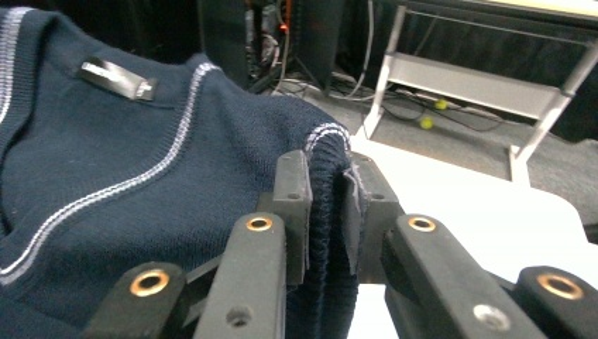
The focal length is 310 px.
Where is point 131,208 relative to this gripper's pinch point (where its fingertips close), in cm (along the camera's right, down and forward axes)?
(-8.7, 1.2, 3.1)

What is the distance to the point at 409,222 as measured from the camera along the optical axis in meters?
0.072

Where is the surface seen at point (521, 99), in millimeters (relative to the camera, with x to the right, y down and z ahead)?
(1010, -315, 1379)

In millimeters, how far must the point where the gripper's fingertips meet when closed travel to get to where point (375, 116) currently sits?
1620

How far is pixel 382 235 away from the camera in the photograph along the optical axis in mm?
81

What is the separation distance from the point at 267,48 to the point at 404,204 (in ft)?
5.591

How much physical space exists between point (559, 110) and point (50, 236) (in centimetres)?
168.4

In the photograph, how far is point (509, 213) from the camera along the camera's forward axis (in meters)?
0.345

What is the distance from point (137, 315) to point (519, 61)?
1.783 m

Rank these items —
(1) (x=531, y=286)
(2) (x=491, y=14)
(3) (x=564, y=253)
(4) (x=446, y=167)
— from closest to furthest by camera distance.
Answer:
(1) (x=531, y=286)
(3) (x=564, y=253)
(4) (x=446, y=167)
(2) (x=491, y=14)

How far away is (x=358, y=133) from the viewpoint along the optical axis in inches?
62.41

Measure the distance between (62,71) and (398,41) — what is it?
5.286 ft

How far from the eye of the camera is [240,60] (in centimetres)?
159.1

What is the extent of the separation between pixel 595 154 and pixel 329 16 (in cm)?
159.8

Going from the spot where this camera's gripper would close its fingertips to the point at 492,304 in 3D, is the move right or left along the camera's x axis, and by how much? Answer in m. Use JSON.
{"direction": "right", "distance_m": 0.022}

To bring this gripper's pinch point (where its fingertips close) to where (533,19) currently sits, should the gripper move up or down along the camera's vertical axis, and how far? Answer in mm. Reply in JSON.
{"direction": "up", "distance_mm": 390}

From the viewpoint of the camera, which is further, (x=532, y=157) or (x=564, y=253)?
(x=532, y=157)

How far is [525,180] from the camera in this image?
1.397 meters

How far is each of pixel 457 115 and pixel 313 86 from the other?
88.4cm

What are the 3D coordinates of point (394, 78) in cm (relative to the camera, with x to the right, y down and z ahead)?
(49.1, -46.6, 157.1)

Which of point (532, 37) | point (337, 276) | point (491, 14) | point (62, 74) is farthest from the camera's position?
point (532, 37)

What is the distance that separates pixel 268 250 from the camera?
0.063 meters

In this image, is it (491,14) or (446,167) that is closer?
(446,167)

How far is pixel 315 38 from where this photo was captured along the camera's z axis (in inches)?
66.89

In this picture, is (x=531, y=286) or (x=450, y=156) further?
(x=450, y=156)

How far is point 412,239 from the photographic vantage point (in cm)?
6.6

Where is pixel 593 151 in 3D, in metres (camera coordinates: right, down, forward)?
(1.599, -0.094, 1.655)
